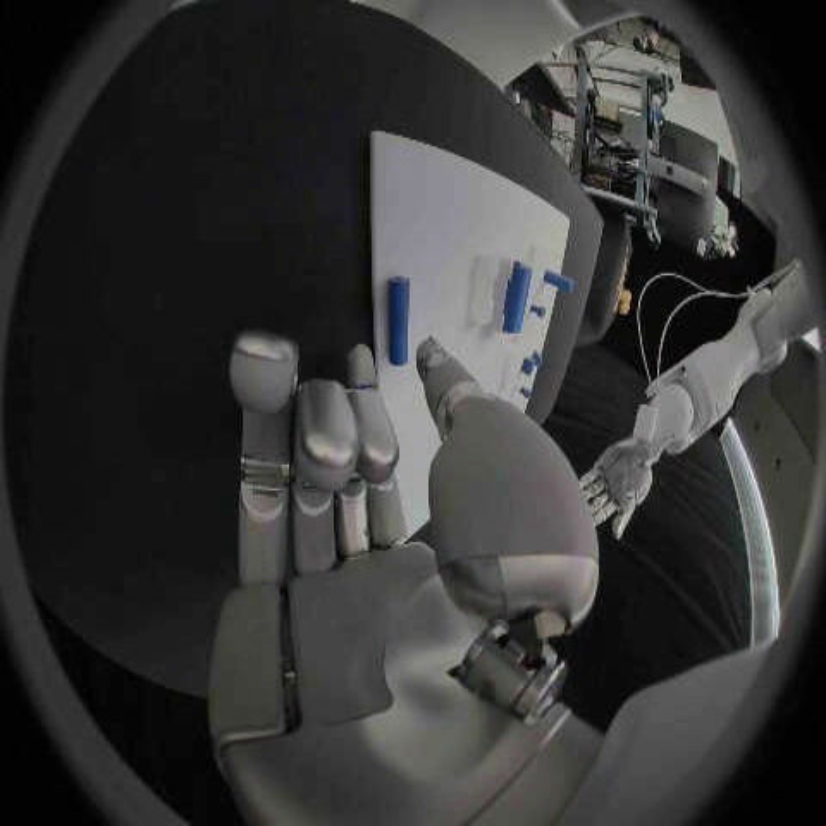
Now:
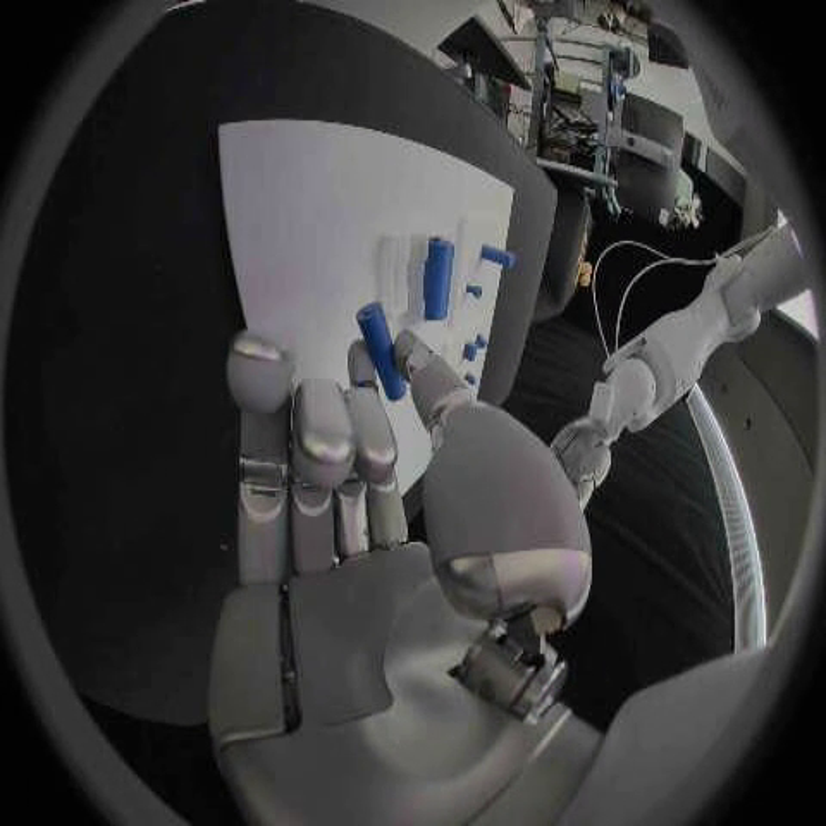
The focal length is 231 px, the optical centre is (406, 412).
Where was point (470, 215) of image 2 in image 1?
[538, 243]
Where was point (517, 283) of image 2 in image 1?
[568, 306]
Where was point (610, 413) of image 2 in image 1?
[652, 435]
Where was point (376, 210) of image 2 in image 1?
[475, 232]
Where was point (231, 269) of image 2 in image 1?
[368, 256]
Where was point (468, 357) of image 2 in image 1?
[526, 371]
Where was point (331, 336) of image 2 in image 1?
[433, 332]
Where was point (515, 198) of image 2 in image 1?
[570, 228]
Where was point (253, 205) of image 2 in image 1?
[394, 207]
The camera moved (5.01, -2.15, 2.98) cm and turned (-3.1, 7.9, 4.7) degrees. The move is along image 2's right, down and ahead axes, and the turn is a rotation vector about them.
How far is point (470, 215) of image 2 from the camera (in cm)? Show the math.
Match in image 1: (538, 243)
Lens distortion: too large to triangulate
Depth by eye ≈ 23.4 cm
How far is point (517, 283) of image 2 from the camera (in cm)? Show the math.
Match in image 1: (568, 306)
Lens distortion: too large to triangulate
Depth by eye ≈ 45.6 cm
